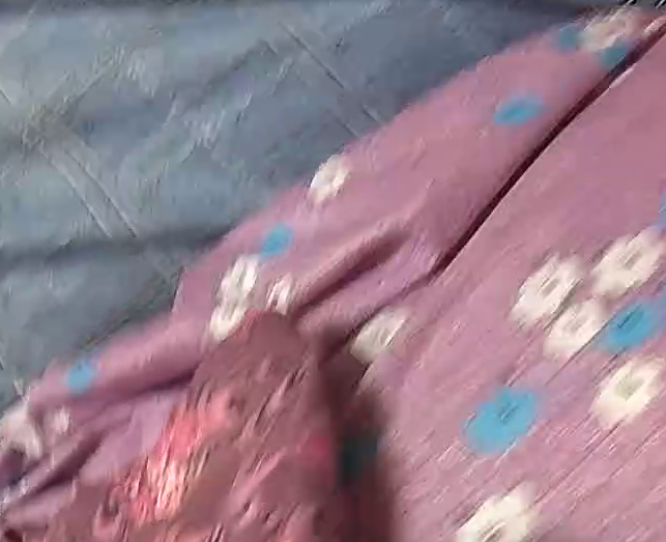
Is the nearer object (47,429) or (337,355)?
(337,355)

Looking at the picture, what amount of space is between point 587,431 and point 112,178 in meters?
0.32

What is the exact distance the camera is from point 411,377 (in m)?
0.24

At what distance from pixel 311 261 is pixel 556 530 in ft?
0.60

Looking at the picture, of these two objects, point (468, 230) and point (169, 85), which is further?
point (169, 85)

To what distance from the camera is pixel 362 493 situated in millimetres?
214

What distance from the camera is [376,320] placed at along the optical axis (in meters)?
0.28

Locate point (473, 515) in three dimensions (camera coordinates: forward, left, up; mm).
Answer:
(179, -43, -72)

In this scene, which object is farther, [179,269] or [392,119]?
[179,269]

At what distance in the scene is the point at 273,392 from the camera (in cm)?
24.4

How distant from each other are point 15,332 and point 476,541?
36.8 cm

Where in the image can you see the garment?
(145, 536)

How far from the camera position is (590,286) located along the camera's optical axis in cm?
21.2

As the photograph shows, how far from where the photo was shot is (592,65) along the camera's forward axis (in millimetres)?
307

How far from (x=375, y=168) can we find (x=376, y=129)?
0.04m

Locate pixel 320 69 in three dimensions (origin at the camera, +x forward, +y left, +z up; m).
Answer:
(0.358, 0.007, 0.117)

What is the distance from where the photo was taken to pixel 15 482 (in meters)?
0.42

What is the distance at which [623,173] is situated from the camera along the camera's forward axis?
0.24 m
